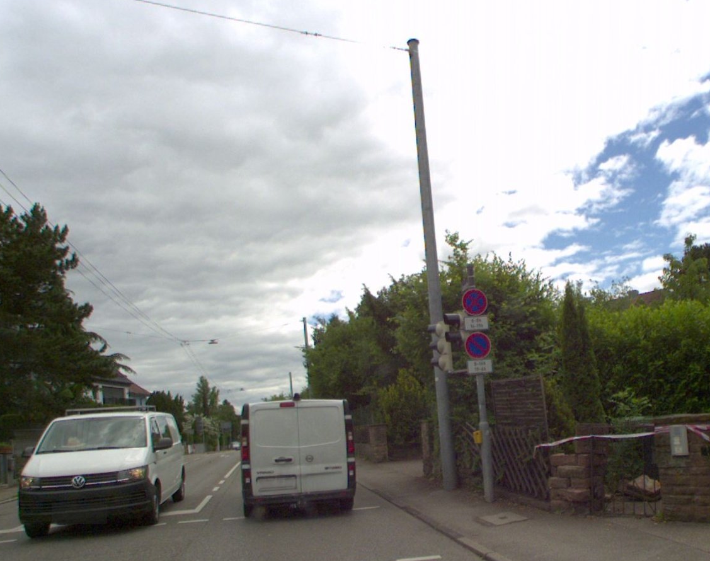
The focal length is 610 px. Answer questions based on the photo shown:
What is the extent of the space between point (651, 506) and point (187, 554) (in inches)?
228

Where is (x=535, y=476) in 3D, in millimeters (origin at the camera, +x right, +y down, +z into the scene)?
(2626, 2749, 8235)

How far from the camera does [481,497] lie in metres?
9.42

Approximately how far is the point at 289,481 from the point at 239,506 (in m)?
2.61

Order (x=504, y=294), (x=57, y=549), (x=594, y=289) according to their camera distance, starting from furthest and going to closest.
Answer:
(x=594, y=289) > (x=504, y=294) > (x=57, y=549)

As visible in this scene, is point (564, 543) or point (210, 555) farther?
point (210, 555)

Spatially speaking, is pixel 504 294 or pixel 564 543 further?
pixel 504 294

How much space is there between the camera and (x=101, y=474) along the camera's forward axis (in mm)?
9511

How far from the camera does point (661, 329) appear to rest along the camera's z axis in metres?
10.6

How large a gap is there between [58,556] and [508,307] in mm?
8455

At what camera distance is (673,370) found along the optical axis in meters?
10.1

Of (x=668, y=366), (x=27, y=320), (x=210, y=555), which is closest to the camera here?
(x=210, y=555)

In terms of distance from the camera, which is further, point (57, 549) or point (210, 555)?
point (57, 549)

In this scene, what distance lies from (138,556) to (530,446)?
5324 millimetres

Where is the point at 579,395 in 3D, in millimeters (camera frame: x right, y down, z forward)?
(3685, 1790, 9404)

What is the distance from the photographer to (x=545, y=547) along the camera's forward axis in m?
5.77

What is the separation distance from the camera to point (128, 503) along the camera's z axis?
9.41 meters

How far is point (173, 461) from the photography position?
11304mm

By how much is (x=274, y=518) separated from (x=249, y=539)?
169 cm

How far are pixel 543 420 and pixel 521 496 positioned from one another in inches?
49.6

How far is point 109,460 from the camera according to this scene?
9.76 m

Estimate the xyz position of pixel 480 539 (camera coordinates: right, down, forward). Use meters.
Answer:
(1.48, 2.95, 6.63)

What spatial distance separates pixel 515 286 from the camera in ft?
42.8
